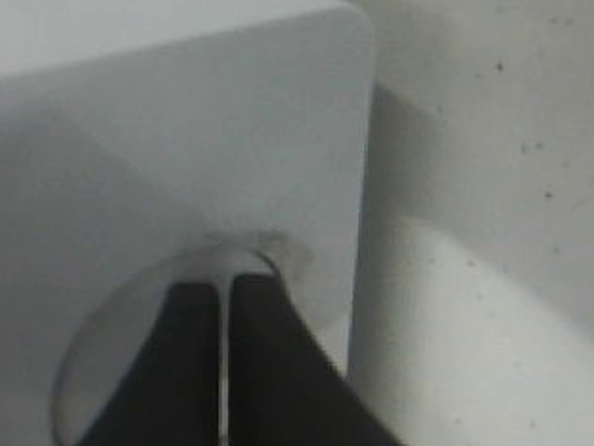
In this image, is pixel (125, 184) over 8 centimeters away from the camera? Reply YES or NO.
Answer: YES
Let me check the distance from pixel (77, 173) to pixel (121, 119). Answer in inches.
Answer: I'd say 0.3 inches.
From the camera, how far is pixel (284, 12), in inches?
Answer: 4.5 inches from the camera.
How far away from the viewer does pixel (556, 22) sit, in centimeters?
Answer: 11.8 centimeters, roughly.
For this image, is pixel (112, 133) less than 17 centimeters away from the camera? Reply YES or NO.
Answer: YES
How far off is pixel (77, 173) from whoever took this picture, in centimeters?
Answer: It's about 10.0 centimeters away.
